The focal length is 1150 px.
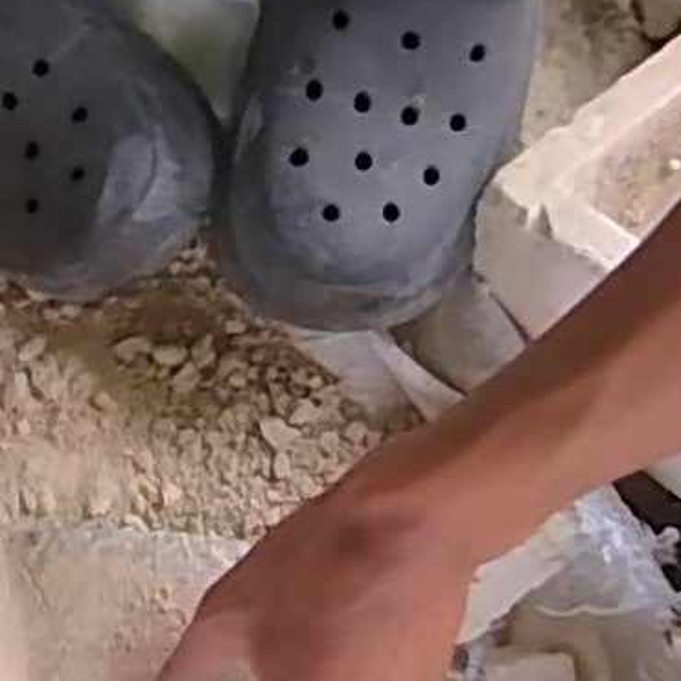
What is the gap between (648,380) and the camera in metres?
0.30

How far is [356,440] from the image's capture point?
1.672 ft

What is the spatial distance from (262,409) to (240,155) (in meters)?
0.11

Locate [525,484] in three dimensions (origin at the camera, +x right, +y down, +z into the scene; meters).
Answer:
(0.051, 0.041, 0.329)

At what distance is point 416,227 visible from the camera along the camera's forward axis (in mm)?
456

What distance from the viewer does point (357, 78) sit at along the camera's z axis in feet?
1.48

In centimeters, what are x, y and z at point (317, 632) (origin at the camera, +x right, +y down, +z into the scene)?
(-0.7, 8.9, 34.7)

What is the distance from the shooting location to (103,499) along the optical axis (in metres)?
0.48

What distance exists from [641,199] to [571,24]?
0.10m

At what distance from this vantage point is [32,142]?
1.471ft

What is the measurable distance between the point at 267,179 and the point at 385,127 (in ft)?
0.17

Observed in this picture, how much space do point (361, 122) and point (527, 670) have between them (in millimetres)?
233

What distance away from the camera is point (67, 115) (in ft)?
1.46

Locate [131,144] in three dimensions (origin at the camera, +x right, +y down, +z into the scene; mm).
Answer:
(-80, -74, 437)

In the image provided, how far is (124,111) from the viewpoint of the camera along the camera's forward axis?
0.44m

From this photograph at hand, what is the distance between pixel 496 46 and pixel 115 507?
24.5 centimetres

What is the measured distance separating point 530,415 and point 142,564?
0.632ft

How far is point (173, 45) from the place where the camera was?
0.51m
